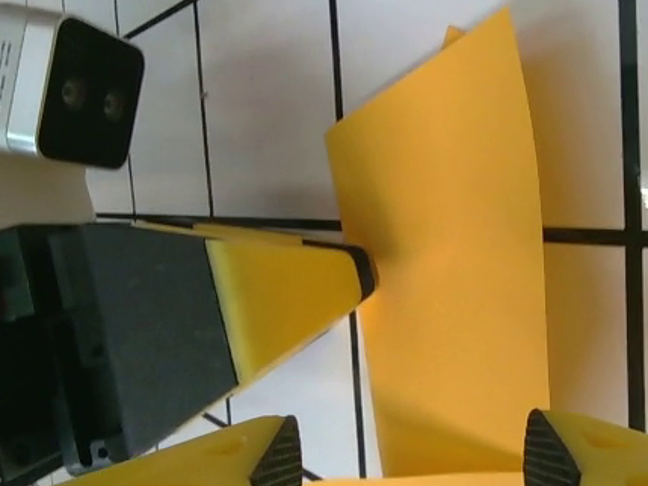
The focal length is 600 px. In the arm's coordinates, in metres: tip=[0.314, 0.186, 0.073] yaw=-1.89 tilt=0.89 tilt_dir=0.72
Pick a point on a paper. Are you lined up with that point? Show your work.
Paper: at (432, 162)
Where the gripper would land if lowered vertically: (612, 360)
Gap right in the image ≈ -0.047 m
Gap up in the image ≈ 0.048 m
Image right, in the arm's axes = (cos(yaw), sin(yaw)) = (cos(-1.89), sin(-1.89)) = (-0.314, -0.949)
Image up, in the arm's axes = (-sin(yaw), cos(yaw)) = (0.949, -0.314)
Move = gap right · image right + gap up · image up = -0.047 · (-0.314, -0.949) + 0.048 · (0.949, -0.314) = (0.060, 0.030) m
New position = tip + move = (0.314, 0.186) + (0.060, 0.030) = (0.374, 0.216) m
Distance to move = √(0.060² + 0.030²) = 0.067 m
Lined up (within 0.02 m)? 0.067 ≥ 0.02, so no
